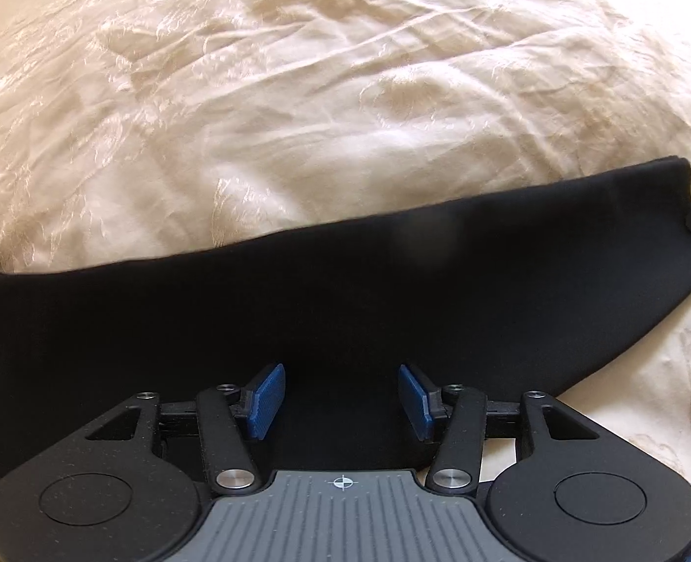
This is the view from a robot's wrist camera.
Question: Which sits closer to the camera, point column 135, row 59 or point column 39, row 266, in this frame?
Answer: Pretty sure it's point column 39, row 266.

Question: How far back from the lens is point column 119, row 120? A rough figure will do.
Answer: Maybe 21 centimeters.

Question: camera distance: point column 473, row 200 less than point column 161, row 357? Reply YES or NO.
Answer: NO

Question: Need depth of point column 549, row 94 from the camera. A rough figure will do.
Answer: Approximately 21 centimeters.

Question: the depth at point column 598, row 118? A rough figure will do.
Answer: It's 20 centimeters away.

